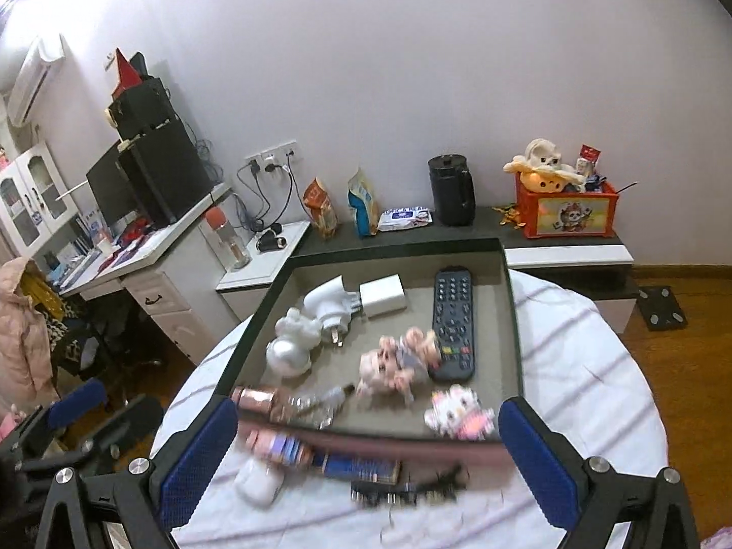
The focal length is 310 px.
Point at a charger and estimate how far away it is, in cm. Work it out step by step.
Position in the image: (381, 296)
Edge pixels: (361, 301), (403, 290)
Span in pixels = √((403 - 361)² + (301 - 290)²) = 43 px
True span ≈ 5.1 cm
Depth = focal length · true span / span in pixels = 310 · 5.1 / 43 = 36.8 cm
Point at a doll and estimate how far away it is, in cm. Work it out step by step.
Position in the image: (387, 369)
Edge pixels: (360, 357), (428, 367)
Span in pixels = √((428 - 360)² + (367 - 357)²) = 69 px
True span ≈ 6.3 cm
Depth = focal length · true span / span in pixels = 310 · 6.3 / 69 = 28.3 cm
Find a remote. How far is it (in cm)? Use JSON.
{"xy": [452, 282], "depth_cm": 34.9}
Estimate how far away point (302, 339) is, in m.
0.33
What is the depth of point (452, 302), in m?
0.33
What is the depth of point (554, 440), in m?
0.07
